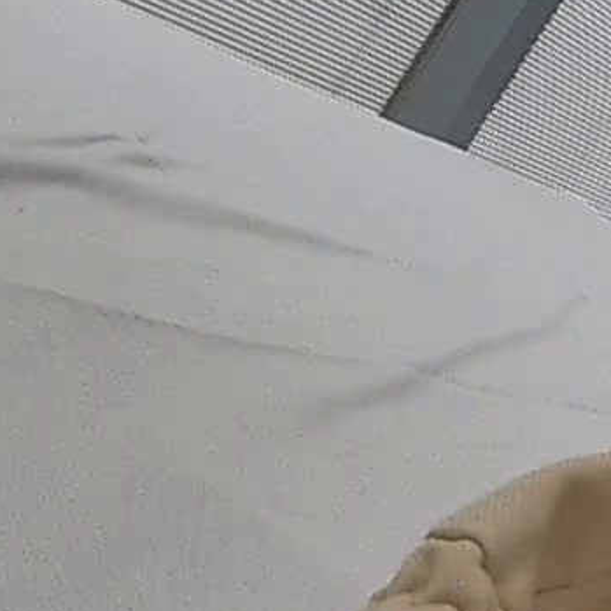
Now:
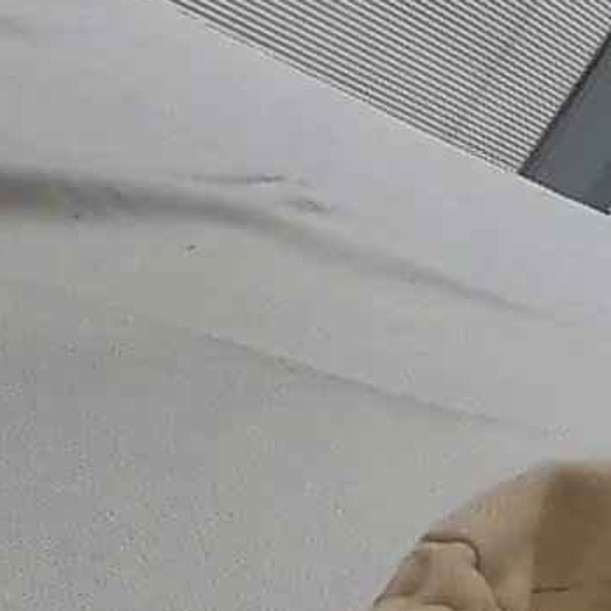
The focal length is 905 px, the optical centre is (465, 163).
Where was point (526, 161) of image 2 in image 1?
[390, 97]
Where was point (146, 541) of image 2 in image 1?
out of view
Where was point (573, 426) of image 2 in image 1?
[374, 353]
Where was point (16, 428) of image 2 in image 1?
out of view
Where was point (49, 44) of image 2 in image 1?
out of view
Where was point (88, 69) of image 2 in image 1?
out of view
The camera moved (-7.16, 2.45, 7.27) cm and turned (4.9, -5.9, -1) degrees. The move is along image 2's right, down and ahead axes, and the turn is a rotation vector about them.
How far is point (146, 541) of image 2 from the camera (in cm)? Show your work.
Same point in image 1: out of view, so can't triangulate
Depth by eye ≈ 27.6 cm
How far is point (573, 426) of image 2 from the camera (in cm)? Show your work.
Same point in image 1: (374, 353)
Lens distortion: too large to triangulate
Depth by eye ≈ 56.3 cm
